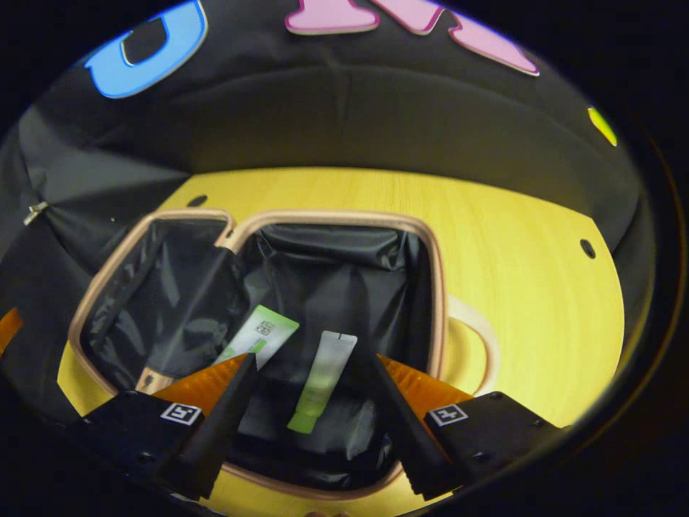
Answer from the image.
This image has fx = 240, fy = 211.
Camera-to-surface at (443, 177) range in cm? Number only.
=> 40.5
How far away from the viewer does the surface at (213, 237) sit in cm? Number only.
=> 26.1
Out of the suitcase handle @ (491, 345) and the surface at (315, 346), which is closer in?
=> suitcase handle @ (491, 345)
